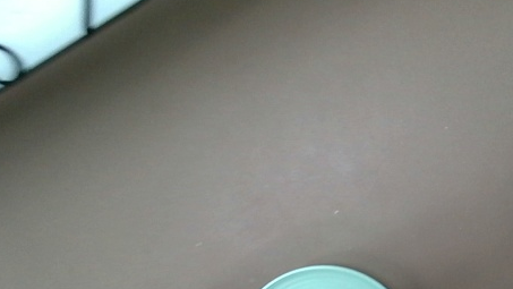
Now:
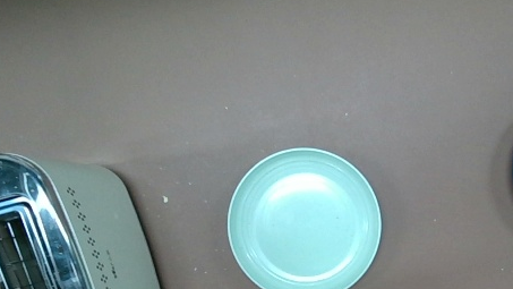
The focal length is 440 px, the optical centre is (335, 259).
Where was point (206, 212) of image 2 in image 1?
out of view
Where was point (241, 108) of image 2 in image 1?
[215, 239]
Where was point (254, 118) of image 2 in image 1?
[232, 246]
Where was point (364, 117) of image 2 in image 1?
[357, 209]
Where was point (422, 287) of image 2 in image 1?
out of view
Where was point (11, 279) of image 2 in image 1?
out of view
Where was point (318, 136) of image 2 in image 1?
[311, 245]
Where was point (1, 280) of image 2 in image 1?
out of view
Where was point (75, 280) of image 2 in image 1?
out of view
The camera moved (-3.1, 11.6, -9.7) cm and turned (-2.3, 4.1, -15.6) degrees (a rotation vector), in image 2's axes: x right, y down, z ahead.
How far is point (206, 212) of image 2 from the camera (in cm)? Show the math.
In image 1: out of view, so can't triangulate
Depth by eye ≈ 58.5 cm
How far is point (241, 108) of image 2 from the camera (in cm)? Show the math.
In image 1: (215, 239)
Lens distortion: small
Corrected for the turn = (215, 239) rotated by (2.3, -4.1, 15.6) degrees = (193, 184)
Disparity in y = 184 - 108 = 76 px
Pixels from centre = 184 - 259 = -75 px
Depth = (focal length * move down - pixels from centre * move ahead) / disparity = (440 * 11.6 - (-75) * (-9.7)) / 76 = (5104 - 727.5) / 76 = 4376.5 / 76 = 57.6 cm
